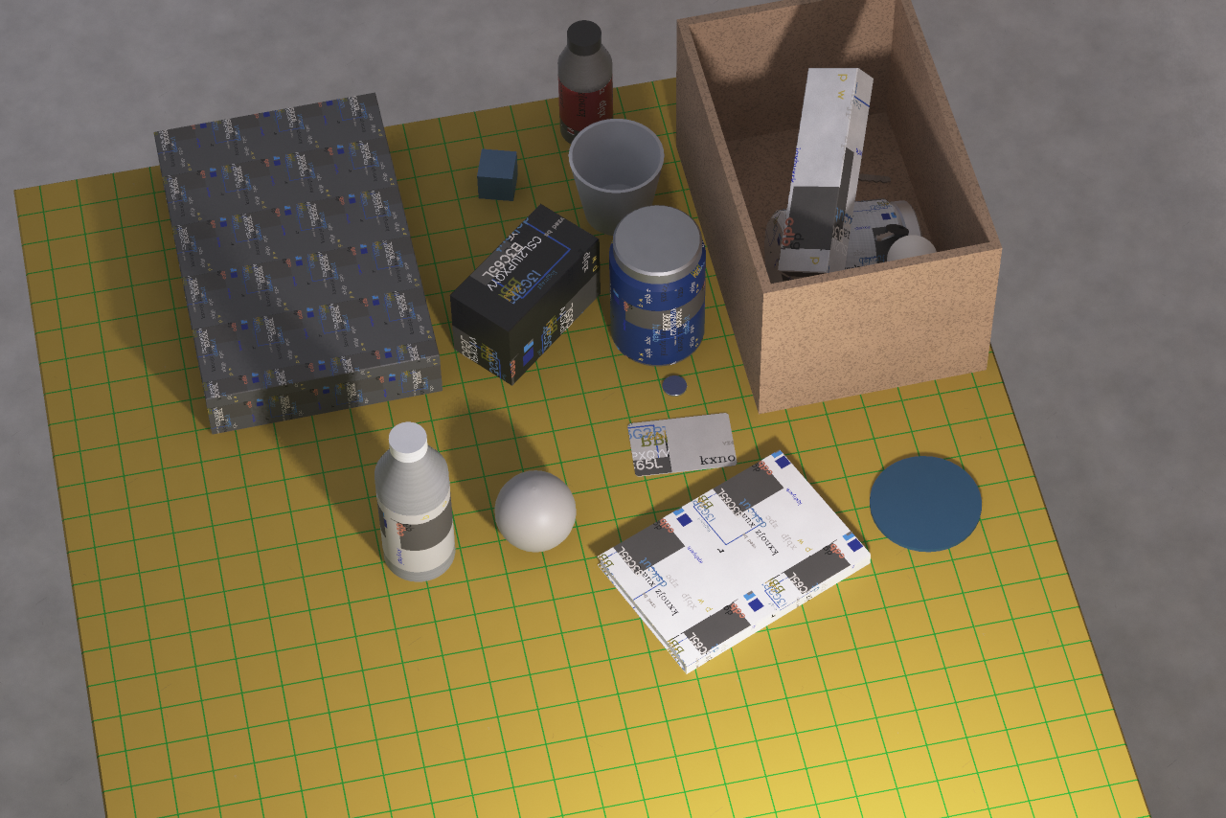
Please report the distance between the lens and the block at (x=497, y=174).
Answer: About 10.1 ft
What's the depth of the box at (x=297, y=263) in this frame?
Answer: About 9.9 ft
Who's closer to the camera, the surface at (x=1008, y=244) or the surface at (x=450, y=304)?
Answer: The surface at (x=450, y=304)
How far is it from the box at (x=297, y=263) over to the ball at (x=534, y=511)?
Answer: About 1.1 ft
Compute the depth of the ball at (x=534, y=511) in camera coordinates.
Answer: About 9.4 ft
